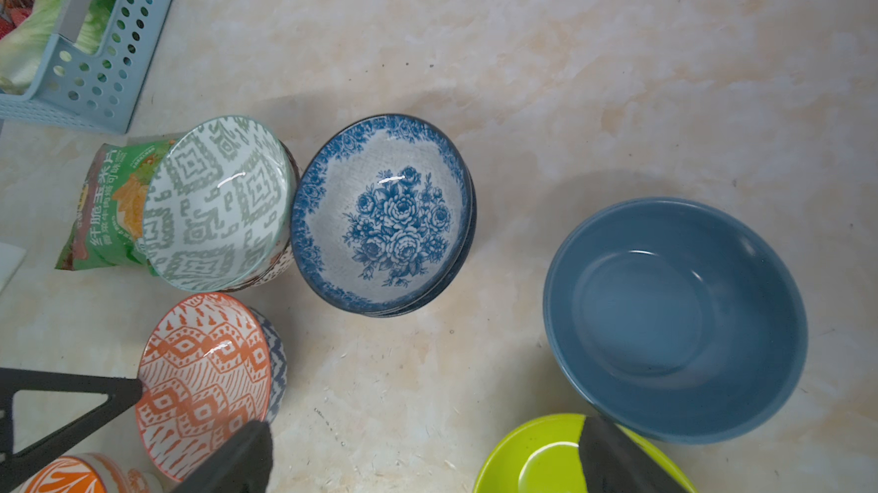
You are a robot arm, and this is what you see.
Which way must you shift to be aligned with the diamond bowl near (204, 383): left or right?
left
What direction, left or right, puts the gripper in line with the green snack bag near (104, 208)?
left
How far do the fingertips need to slide left or right to match up with the lime-green bowl near (540, 470)?
right 7.0 cm
quick check: the plain blue bowl near (674, 318) left or right of the tool tip
right
What is the forward (approach-axis) distance from the jaw tips to the green snack bag?
21.1 cm
